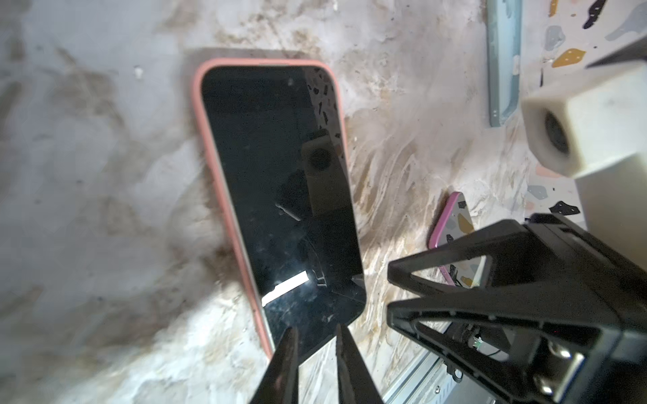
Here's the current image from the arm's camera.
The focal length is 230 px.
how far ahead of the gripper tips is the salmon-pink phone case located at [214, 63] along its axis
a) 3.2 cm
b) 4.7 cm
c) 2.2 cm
b
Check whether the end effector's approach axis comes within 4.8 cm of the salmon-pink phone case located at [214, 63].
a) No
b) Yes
a
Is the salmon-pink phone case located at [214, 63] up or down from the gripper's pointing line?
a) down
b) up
b
